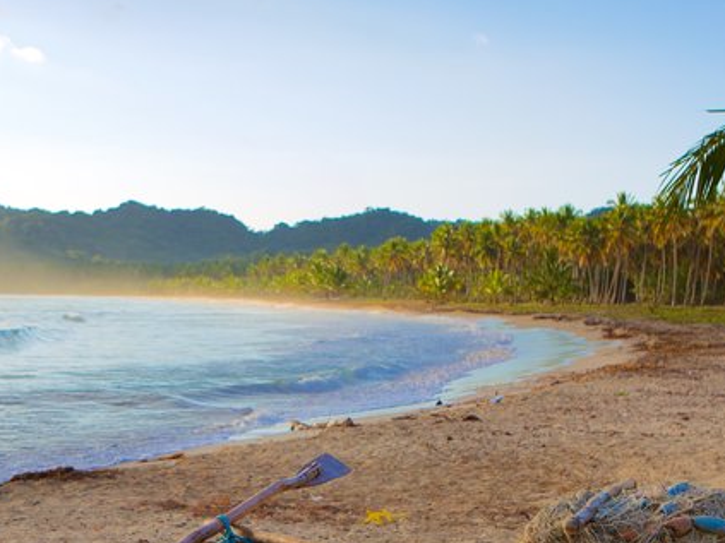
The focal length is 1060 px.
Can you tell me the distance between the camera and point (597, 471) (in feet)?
44.5

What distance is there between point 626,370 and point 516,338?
77.7ft

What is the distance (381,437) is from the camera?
1648cm

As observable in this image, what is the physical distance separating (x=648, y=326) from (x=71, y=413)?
42671 millimetres

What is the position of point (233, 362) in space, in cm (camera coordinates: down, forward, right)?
(317, 3671, -450)

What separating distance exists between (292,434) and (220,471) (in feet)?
15.0

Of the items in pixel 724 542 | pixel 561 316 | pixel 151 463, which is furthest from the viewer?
pixel 561 316

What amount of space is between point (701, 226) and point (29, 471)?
63.7 meters

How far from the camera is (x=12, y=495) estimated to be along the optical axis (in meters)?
12.0

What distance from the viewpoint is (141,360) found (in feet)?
123

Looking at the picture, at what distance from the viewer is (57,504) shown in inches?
450

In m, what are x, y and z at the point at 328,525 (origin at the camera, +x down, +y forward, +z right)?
(2.50, 10.45, -0.35)

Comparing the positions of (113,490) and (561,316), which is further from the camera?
(561,316)

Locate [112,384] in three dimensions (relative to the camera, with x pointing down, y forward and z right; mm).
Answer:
(3093, 28334, -6829)

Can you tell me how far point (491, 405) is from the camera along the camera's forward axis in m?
21.4

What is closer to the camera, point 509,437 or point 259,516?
point 259,516

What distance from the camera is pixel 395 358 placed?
39.2 metres

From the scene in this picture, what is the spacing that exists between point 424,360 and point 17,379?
49.5 feet

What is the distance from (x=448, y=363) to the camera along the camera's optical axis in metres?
37.3

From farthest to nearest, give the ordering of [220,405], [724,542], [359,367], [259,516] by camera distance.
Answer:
[359,367] → [220,405] → [259,516] → [724,542]

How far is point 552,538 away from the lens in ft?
16.2

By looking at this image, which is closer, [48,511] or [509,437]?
[48,511]

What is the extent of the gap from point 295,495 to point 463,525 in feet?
7.70
